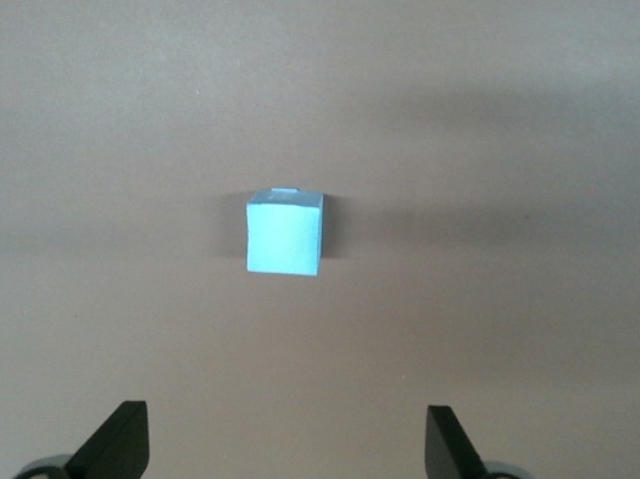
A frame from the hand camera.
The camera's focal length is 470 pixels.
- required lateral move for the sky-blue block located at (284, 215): left
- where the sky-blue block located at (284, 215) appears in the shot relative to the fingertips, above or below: above
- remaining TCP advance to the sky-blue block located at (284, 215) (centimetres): 22.8
